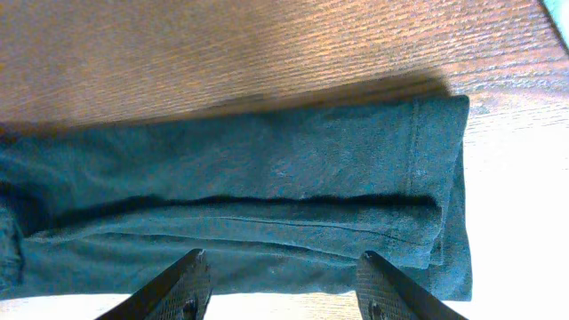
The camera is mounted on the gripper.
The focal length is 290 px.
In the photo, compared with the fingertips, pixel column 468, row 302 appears lower.
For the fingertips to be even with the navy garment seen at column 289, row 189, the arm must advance 8 centimeters.
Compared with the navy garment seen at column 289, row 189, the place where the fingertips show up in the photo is lower.
